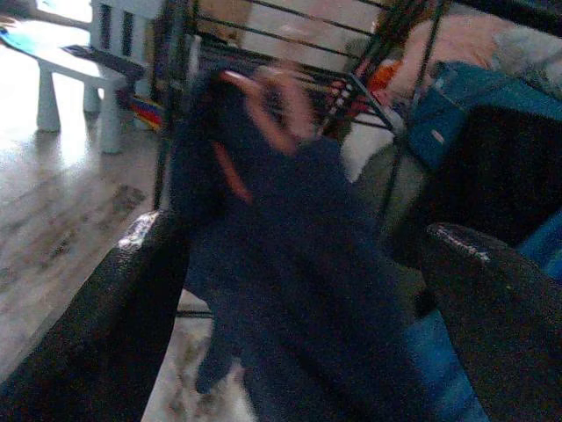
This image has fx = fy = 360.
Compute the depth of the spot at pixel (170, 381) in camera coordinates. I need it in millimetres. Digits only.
774

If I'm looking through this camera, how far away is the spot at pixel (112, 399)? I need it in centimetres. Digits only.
6.3

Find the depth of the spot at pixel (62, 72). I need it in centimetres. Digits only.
111.0

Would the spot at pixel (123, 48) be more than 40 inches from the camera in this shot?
yes

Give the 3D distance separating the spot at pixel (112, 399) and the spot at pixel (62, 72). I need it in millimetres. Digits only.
1325

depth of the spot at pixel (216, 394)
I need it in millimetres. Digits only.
782

